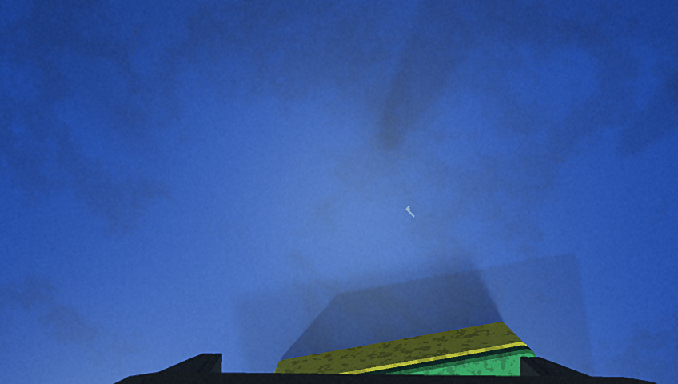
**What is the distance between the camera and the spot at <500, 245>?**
Roughly 20.4 centimeters from the viewpoint.

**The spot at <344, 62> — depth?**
Looks like 20.0 centimeters.

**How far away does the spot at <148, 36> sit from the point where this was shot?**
I'd say 20.1 centimeters.

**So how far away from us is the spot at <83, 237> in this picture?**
Its depth is about 20.6 centimeters.

